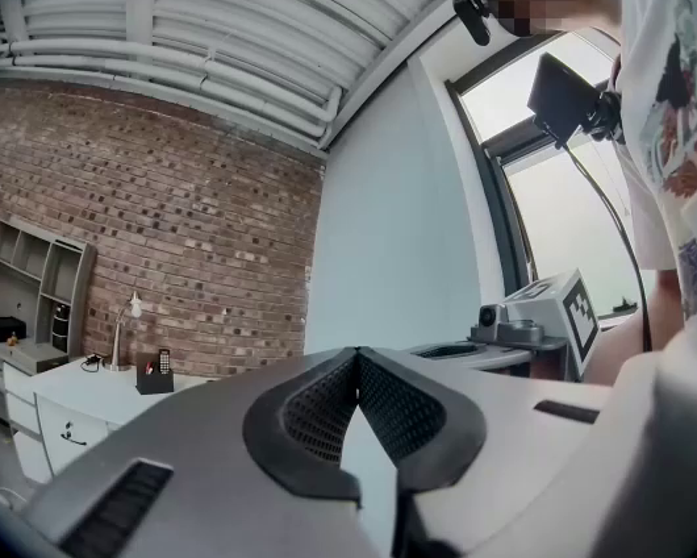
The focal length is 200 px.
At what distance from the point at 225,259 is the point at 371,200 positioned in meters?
0.961

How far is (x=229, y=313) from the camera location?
3.640 feet

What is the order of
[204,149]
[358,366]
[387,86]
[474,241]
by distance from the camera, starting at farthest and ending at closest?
[387,86]
[204,149]
[474,241]
[358,366]

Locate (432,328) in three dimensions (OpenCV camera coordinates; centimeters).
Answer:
(30.5, 18.7, 69.6)

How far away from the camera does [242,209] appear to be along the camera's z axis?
3.980 feet

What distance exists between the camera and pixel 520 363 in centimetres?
10.9

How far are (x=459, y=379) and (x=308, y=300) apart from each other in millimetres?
1384

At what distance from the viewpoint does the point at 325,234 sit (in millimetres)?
1394

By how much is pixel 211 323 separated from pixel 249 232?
0.615m

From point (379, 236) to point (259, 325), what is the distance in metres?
0.910

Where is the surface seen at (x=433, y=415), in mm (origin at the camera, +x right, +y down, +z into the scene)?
(27, 46, 57)

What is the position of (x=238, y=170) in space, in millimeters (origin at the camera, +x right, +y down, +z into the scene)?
(-806, -763, 1211)

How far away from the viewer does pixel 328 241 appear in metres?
1.352

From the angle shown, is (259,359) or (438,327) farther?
(259,359)

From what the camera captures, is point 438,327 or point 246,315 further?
point 246,315

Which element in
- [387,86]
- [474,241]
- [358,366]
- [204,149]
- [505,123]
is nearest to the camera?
[358,366]

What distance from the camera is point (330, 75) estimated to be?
3.627 ft

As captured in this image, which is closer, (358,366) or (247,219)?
(358,366)

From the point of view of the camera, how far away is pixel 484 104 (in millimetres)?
734

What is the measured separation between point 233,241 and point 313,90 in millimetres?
1382

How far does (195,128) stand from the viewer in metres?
1.024

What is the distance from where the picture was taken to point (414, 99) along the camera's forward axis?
911 mm

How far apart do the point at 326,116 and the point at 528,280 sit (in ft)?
5.034
